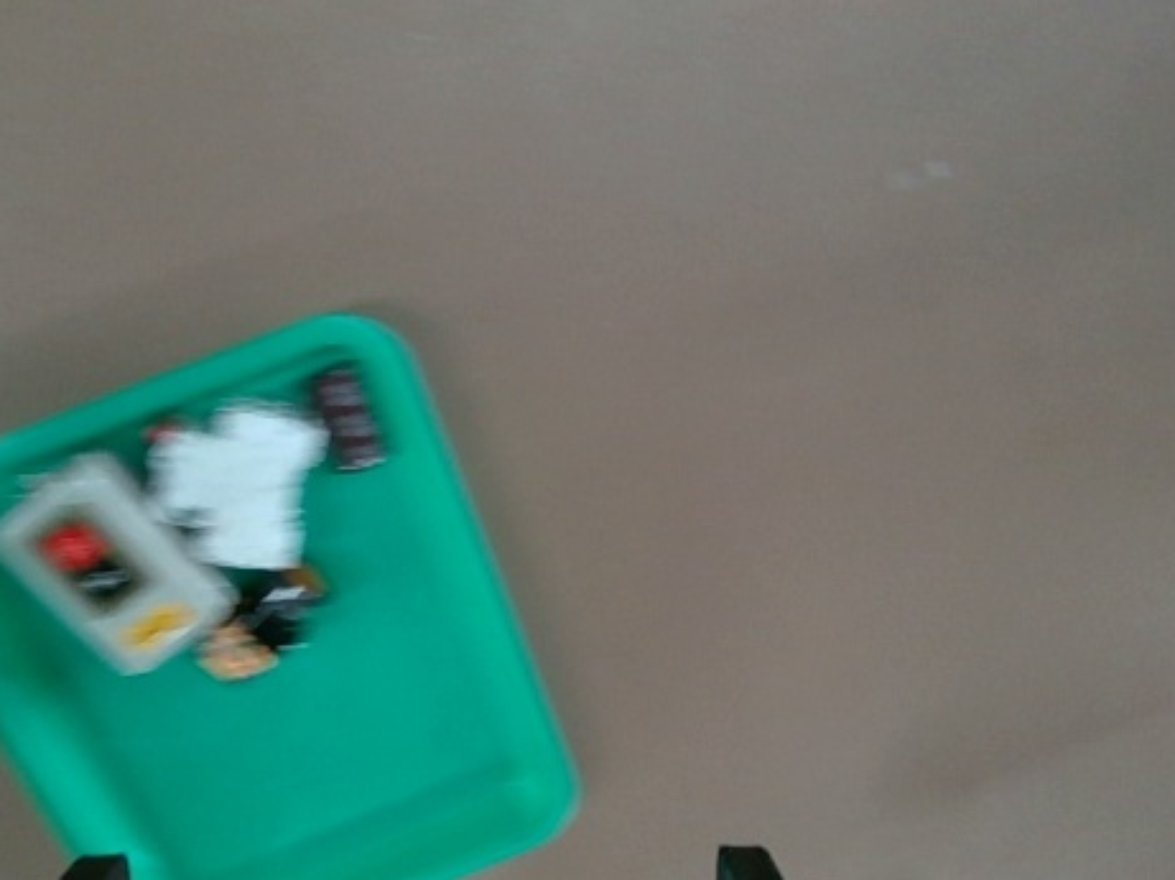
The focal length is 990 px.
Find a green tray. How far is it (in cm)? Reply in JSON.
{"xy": [307, 797], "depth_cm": 57.2}
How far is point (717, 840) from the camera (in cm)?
64.3
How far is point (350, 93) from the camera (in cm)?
45.5
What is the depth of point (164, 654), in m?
0.477
